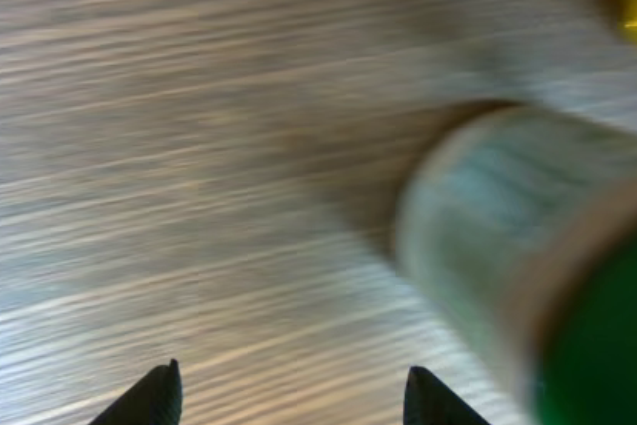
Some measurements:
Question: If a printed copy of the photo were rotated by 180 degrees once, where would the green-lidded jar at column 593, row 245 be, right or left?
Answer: left

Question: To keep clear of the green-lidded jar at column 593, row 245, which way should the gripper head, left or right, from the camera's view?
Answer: left

